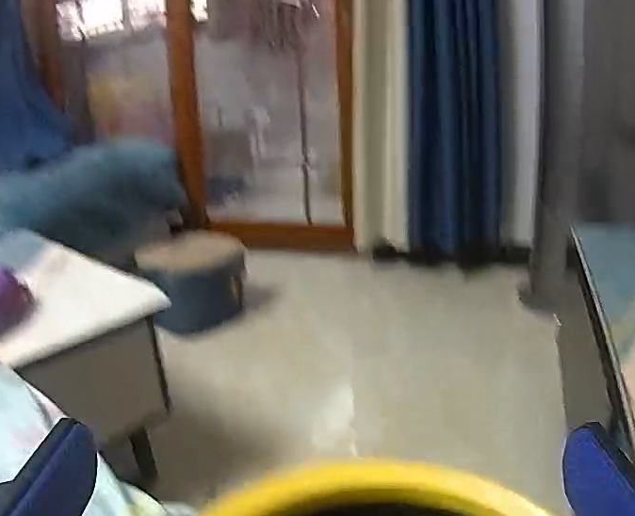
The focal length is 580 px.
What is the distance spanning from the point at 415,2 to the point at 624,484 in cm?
195.2

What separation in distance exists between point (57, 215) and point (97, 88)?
1.187 m

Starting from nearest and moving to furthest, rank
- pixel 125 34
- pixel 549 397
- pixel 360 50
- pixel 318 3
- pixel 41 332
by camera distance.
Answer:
pixel 41 332
pixel 549 397
pixel 360 50
pixel 318 3
pixel 125 34

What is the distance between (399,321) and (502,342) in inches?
13.16

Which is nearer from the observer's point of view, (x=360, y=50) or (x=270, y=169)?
(x=360, y=50)

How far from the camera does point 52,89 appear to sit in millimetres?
2667

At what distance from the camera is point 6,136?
93.04 inches

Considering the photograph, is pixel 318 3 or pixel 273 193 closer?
pixel 318 3

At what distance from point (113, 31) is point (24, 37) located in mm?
460

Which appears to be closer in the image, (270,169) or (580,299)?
(580,299)

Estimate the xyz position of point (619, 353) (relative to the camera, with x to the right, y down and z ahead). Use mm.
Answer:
(393, 123, 674)

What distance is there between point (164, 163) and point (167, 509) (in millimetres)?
2242

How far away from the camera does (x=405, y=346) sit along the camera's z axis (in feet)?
5.398

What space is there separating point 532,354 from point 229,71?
178.1 centimetres

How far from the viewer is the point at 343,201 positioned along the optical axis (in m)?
2.473

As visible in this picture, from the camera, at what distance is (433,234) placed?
6.795 ft

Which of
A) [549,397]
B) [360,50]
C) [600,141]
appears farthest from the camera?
[360,50]

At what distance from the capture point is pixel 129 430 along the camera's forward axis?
1025mm

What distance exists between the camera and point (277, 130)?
99.03 inches

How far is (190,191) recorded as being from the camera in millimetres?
2657

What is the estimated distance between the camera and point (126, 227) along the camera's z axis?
218.0cm

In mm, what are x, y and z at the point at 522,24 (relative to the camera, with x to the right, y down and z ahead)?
(722, -831, 1845)

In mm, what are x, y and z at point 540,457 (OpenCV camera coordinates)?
(477, 427, 1126)
